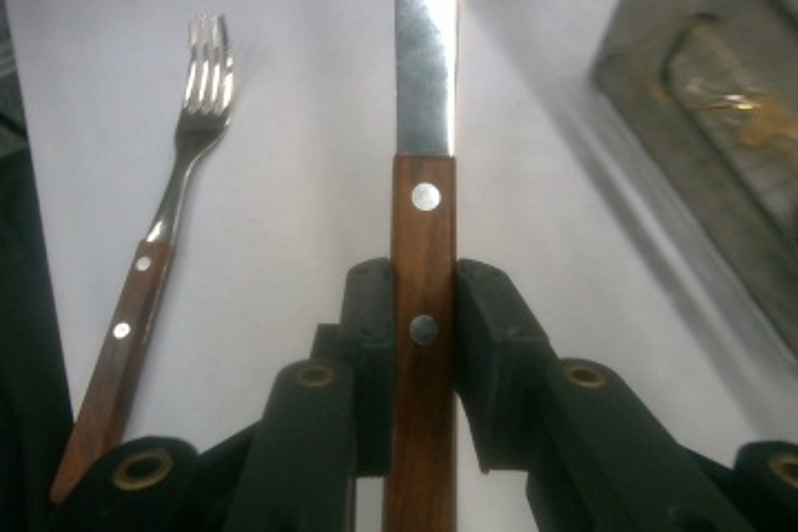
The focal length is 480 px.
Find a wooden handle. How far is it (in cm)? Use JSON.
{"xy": [111, 389], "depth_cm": 17.4}
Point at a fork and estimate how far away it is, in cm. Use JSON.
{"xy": [202, 116], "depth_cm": 21.6}
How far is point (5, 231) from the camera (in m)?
0.27
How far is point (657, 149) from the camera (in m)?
0.18
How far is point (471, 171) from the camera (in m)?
0.20
